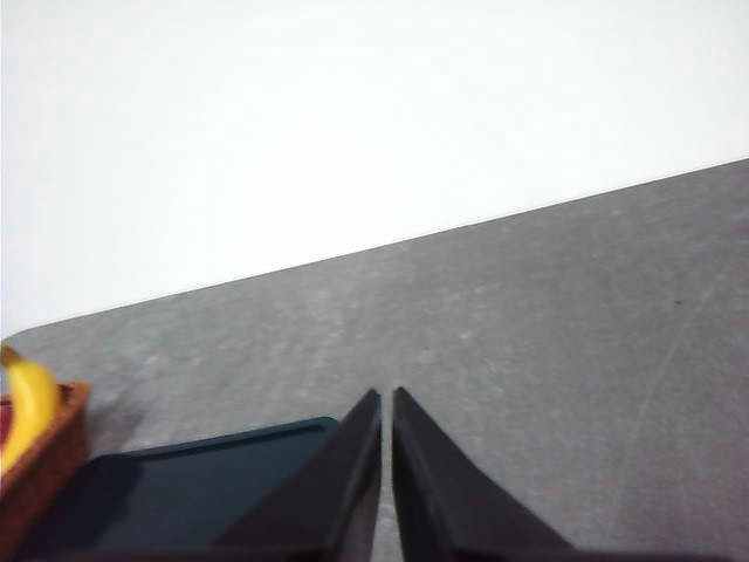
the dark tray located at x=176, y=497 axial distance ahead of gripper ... 0.231 m
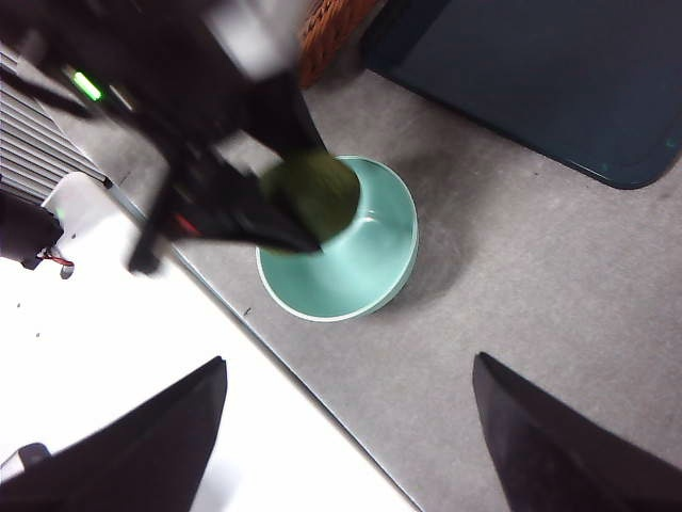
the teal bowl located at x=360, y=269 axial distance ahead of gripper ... 0.235 m
